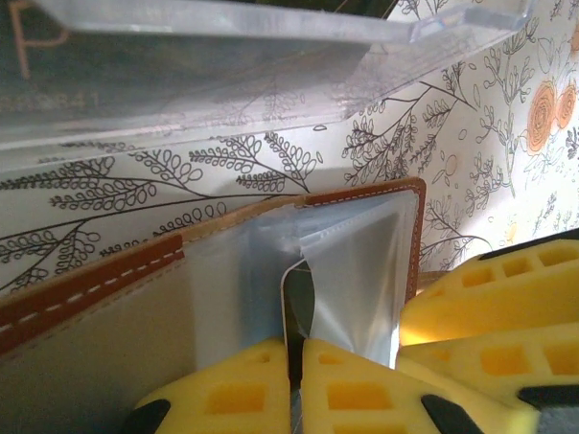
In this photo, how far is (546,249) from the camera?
11.8 centimetres

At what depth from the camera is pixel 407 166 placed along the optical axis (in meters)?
0.134

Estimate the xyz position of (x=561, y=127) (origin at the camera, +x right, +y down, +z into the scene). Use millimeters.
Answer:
(171, -56, 233)

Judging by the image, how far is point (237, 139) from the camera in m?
0.087

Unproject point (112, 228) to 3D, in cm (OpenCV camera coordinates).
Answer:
(-3.5, 0.2, 7.4)

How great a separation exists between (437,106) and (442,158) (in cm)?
2.1

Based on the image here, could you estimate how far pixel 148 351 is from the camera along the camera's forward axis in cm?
6.8

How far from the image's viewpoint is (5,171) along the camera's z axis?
6.1 cm

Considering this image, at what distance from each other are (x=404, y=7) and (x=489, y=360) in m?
0.103

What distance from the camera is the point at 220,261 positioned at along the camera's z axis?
0.078m

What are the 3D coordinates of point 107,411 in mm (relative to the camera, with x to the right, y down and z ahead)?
(-31, 34, 63)

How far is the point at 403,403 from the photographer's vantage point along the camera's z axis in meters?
0.061

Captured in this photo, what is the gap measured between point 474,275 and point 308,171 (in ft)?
0.227

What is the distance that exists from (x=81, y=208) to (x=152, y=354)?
30mm

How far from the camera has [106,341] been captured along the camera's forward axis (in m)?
0.063

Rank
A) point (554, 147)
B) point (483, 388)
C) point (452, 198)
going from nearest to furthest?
point (483, 388) < point (452, 198) < point (554, 147)

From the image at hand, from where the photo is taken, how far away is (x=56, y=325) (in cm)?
5.8

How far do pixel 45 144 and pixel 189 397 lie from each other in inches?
1.97

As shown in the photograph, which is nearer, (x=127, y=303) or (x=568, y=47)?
(x=127, y=303)

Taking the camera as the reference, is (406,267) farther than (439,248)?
No

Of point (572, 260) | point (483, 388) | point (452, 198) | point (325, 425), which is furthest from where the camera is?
point (452, 198)

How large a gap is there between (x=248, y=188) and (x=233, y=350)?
3.8cm

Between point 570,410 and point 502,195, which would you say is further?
point 502,195
